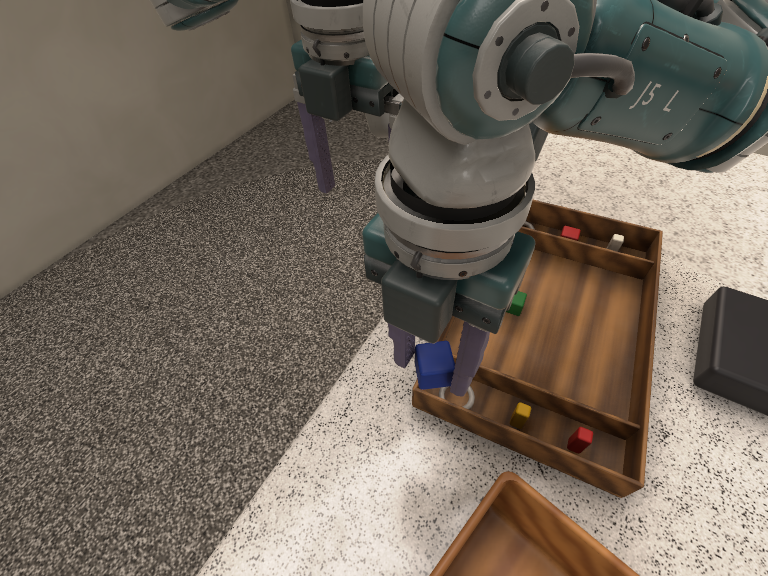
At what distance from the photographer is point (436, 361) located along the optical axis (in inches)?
11.88

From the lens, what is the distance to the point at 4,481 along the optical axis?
1.307 m

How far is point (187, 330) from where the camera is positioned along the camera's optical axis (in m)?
1.657

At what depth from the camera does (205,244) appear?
198.1cm

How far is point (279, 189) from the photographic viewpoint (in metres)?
2.239

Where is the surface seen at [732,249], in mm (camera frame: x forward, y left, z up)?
(681, -598, 66)

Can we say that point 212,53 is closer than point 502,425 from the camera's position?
No

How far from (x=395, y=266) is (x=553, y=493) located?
1.343 ft

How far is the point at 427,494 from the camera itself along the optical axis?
0.462m

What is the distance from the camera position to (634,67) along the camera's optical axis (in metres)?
0.141

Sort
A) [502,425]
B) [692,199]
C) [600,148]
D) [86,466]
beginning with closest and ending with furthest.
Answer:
[502,425], [692,199], [600,148], [86,466]

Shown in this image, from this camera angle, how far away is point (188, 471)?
1302 millimetres

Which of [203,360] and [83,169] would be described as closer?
[203,360]

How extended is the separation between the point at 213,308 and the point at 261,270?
0.273 metres

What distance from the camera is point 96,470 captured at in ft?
4.319

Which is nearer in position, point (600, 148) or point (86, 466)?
point (600, 148)

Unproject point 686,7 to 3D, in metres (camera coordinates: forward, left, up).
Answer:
(0.168, -0.128, 0.119)

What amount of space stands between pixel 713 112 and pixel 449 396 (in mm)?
421

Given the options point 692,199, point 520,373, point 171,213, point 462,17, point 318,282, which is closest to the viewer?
point 462,17

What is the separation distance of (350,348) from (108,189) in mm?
1551

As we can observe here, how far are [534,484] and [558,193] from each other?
0.561 metres

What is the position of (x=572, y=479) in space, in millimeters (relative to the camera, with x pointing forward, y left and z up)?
(466, -221, -225)

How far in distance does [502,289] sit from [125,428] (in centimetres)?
163.7
